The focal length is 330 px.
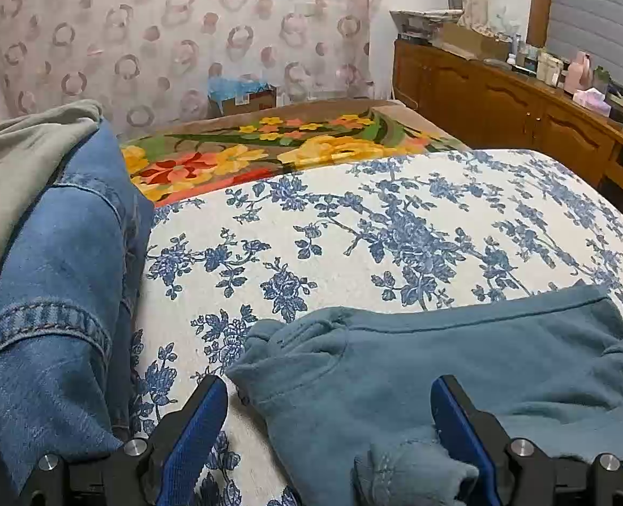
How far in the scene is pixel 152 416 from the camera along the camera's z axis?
0.425 feet

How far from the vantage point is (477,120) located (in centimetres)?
141.2

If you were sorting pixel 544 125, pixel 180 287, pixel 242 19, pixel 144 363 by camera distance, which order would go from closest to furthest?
pixel 144 363 → pixel 180 287 → pixel 544 125 → pixel 242 19

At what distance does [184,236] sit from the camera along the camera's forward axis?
226 mm

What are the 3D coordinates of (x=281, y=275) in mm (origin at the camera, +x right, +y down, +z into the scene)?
(-18, 13, 195)

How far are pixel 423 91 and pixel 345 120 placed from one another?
94.8 centimetres

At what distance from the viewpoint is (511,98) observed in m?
1.169

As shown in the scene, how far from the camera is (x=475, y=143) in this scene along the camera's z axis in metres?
1.466

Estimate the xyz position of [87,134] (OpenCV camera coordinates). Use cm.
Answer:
(-12.4, -7.1, 14.6)

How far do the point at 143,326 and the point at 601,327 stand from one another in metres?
0.272

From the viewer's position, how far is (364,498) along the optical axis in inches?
3.26

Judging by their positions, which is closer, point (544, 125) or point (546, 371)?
point (546, 371)

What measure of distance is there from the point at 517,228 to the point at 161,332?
0.850 ft

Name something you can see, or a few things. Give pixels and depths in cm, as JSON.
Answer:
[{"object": "wooden cabinet", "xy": [525, 103], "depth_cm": 110.9}, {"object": "floral blanket", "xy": [272, 146], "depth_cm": 94.8}]

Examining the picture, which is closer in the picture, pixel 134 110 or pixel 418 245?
pixel 418 245

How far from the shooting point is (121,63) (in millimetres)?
1325

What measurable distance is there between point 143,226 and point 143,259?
0.026 m

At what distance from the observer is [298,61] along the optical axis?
1.680m
